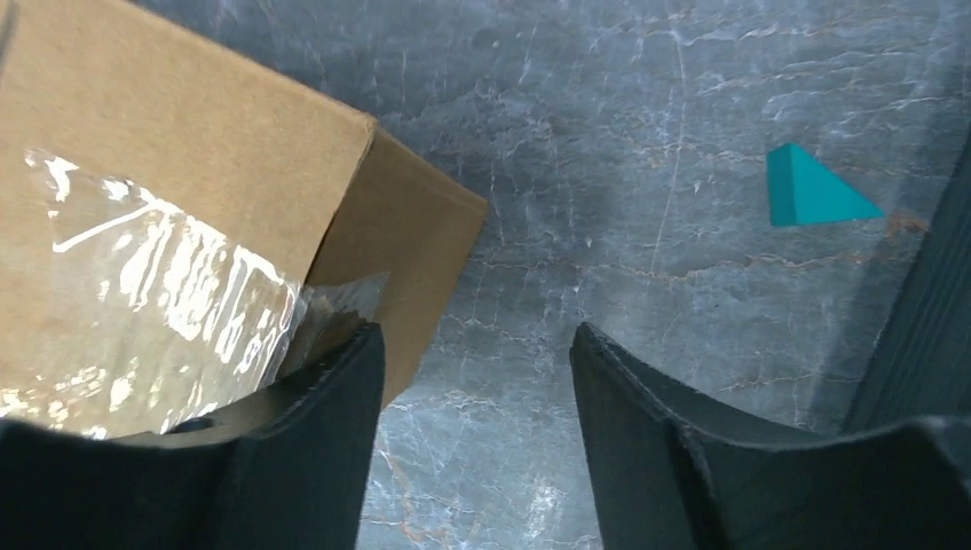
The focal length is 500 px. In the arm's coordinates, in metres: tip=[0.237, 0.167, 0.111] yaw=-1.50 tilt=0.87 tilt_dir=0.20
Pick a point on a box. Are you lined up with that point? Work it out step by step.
Box: pixel (129, 96)
Going straight down, the gripper lands at: (510, 305)
Error right in the image ≈ -0.067 m
Error up in the image ≈ 0.056 m
Image right, in the arm's axes = (cos(yaw), sin(yaw)) = (cos(-1.50), sin(-1.50)) = (0.071, -0.997)
Image up, in the arm's axes = (-sin(yaw), cos(yaw)) = (0.997, 0.071)
Move = error right × image right + error up × image up = -0.067 × (0.071, -0.997) + 0.056 × (0.997, 0.071) = (0.051, 0.071) m
New position = tip + move = (0.237, 0.167) + (0.051, 0.071) = (0.288, 0.238) m
Length of the move = √(0.051² + 0.071²) = 0.087 m
Lined up (within 0.02 m)? 0.087 ≥ 0.02, so no
